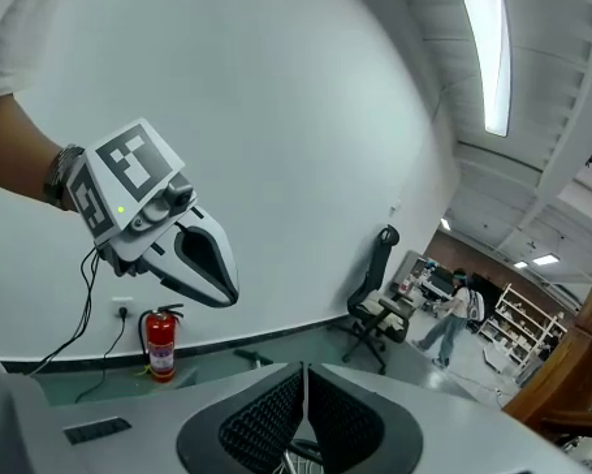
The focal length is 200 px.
<question>Pick the nearer of pixel (357, 249) and pixel (349, 87).</question>
<answer>pixel (349, 87)</answer>
<question>Pixel (241, 112) — depth in mm? Number only.</question>
<answer>673</answer>
<question>Say how much deeper pixel (420, 194) sits than pixel (354, 207). Give it in mm. Number only.</question>
<answer>588</answer>
